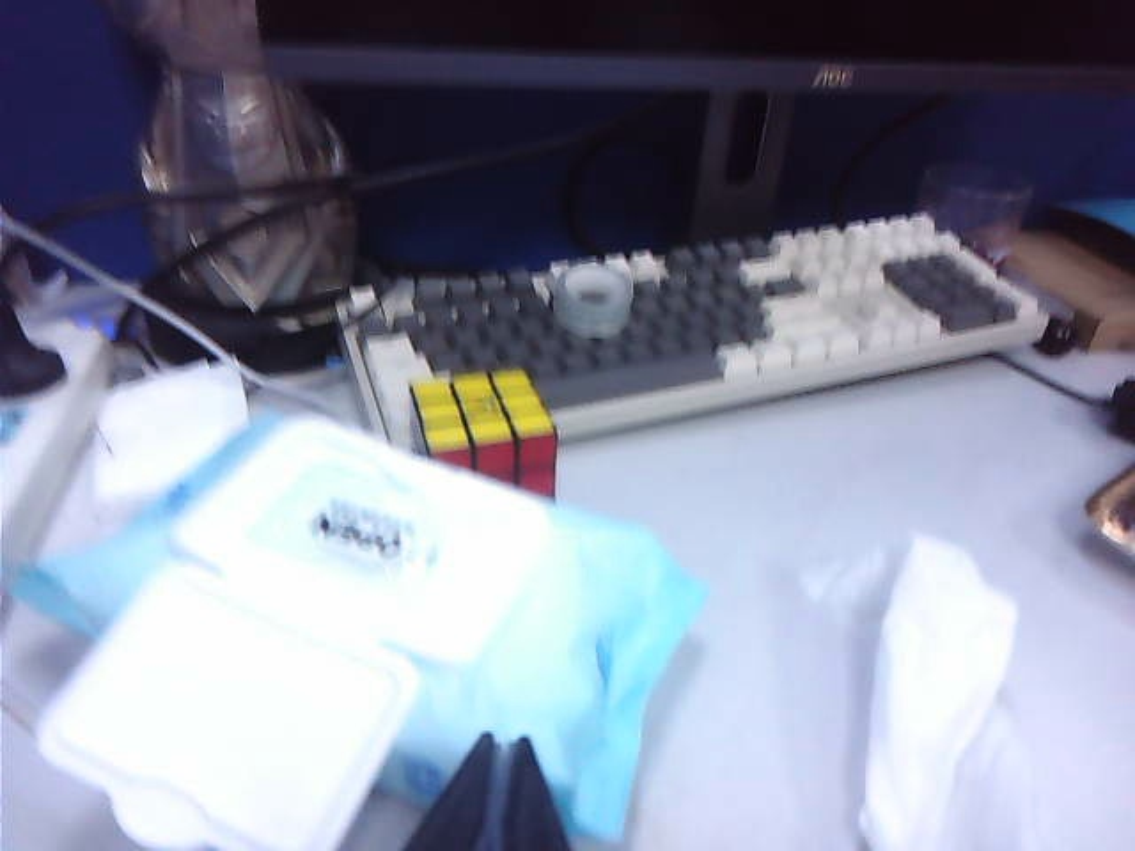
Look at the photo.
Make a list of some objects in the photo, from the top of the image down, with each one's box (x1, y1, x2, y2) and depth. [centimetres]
- computer monitor: [259, 0, 1135, 238], 43.9 cm
- clear plastic cup: [917, 163, 1032, 266], 58.1 cm
- computer keyboard: [339, 215, 1046, 445], 48.4 cm
- tape roll: [552, 262, 633, 339], 47.8 cm
- white paper piece: [94, 362, 248, 518], 42.2 cm
- rubik's cube: [411, 371, 557, 496], 35.1 cm
- blue wet wipes pack: [16, 418, 704, 840], 26.2 cm
- crumpled white tissue: [860, 537, 1016, 851], 29.4 cm

